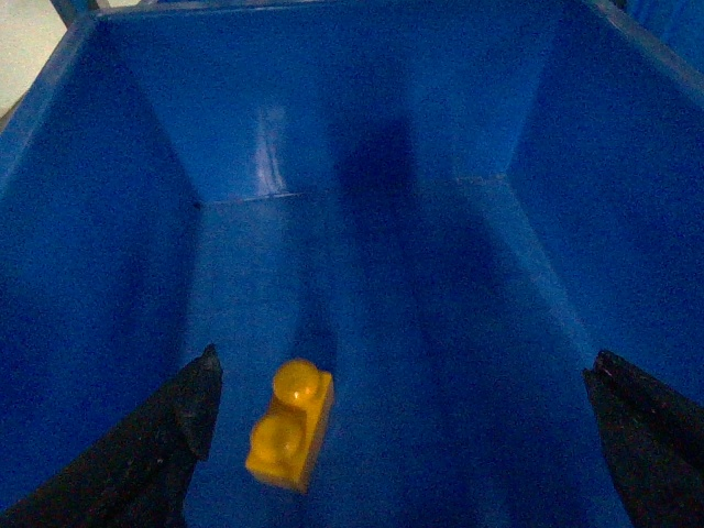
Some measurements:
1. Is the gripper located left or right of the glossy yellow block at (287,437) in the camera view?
right
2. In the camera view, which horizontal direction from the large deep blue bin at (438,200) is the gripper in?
left
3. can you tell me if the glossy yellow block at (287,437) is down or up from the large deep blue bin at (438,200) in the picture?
down
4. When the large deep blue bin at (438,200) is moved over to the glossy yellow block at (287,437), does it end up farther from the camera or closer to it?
closer
